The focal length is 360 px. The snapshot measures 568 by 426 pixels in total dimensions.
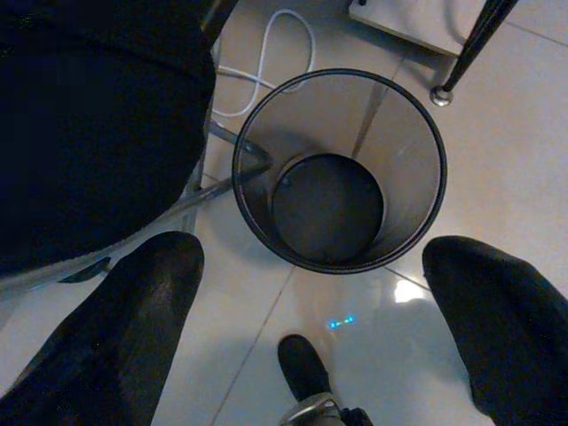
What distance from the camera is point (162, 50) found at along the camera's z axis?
7.82 inches

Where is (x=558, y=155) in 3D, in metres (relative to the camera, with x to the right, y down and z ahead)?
(0.531, -0.112, 0.687)

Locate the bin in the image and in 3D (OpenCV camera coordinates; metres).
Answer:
(428, 133), at (0.174, -0.098, 0.436)

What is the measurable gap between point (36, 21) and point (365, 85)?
37.2cm

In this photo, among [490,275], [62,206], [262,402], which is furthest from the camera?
[262,402]

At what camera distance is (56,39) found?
0.166 meters

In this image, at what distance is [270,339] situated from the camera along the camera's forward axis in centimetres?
65.9

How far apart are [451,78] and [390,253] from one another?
16.90 inches

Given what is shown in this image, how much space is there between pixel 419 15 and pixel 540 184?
1.313 feet

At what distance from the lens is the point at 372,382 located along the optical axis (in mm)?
632

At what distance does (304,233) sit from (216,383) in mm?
321

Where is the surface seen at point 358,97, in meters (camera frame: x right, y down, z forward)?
(0.098, -0.157, 0.483)

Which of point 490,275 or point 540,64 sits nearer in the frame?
point 490,275

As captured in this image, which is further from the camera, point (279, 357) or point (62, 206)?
point (279, 357)

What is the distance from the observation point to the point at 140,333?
0.066 metres

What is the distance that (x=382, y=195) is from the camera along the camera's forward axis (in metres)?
0.684

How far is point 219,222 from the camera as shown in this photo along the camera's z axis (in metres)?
0.705

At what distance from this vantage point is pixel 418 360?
63.2cm
